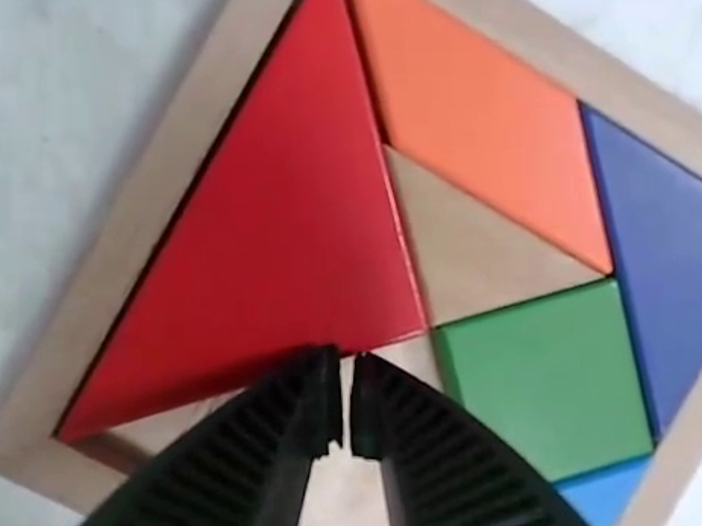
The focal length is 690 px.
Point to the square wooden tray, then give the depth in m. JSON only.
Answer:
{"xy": [158, 205], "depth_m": 0.122}

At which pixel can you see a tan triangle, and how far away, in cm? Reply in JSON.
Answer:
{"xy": [479, 250], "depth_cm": 12.6}

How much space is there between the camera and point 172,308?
0.122 m

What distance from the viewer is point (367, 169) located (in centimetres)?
12.3

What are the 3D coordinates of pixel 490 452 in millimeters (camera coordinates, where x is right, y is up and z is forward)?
(20, -27, 98)

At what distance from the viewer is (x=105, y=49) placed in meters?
0.125

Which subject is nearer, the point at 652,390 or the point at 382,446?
the point at 382,446

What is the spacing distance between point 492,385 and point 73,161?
0.087 metres

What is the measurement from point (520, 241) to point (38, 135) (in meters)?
0.090

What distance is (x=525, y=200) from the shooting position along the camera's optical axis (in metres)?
0.126

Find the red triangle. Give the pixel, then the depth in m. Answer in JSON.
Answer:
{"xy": [284, 244], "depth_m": 0.123}

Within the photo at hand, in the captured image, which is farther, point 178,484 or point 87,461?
point 87,461

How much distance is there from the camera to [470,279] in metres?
0.126

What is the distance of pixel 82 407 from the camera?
123 millimetres

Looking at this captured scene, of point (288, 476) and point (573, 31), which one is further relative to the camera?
point (573, 31)

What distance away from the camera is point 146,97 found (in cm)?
12.6

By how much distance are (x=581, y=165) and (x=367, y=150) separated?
4.0 cm

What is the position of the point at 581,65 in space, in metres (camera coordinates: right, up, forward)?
(0.042, 0.036, 0.126)

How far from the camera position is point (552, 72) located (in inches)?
4.92
